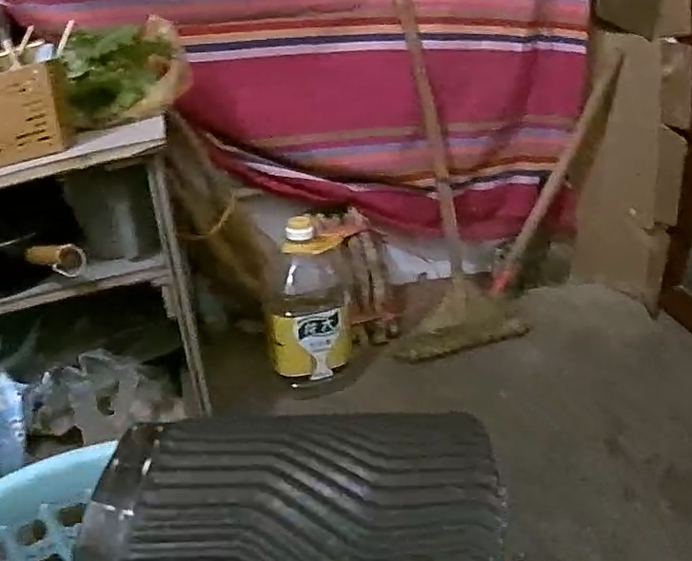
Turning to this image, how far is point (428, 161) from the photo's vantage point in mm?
1270

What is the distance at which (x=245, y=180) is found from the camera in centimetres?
118.8

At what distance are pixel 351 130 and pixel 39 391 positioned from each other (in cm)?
79.4

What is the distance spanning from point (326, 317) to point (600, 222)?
849mm

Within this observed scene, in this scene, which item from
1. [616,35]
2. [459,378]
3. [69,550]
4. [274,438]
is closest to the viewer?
[274,438]

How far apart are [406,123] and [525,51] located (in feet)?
1.139

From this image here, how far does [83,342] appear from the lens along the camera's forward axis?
3.154 ft

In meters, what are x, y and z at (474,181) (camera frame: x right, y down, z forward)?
(0.299, -0.239, 1.338)

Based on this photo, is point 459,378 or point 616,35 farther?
point 616,35

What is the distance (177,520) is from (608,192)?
1.538 metres

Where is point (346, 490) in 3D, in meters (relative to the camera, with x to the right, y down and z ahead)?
(0.000, 0.037, 0.098)

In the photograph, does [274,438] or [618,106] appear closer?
[274,438]

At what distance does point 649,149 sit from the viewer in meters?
1.332

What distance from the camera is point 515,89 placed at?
4.174 feet

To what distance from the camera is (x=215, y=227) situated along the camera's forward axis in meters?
1.042

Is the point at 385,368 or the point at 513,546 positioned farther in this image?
the point at 385,368

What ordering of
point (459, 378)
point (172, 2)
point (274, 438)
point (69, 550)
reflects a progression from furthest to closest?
point (459, 378), point (172, 2), point (69, 550), point (274, 438)

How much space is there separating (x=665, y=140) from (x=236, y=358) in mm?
1157

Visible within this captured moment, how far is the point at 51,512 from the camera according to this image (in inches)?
9.27

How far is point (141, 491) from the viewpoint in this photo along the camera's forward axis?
92 millimetres

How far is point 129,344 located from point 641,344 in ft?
3.699

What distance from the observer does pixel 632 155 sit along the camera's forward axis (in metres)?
1.361

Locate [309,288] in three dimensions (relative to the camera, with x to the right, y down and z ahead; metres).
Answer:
(-0.065, 0.014, 1.059)
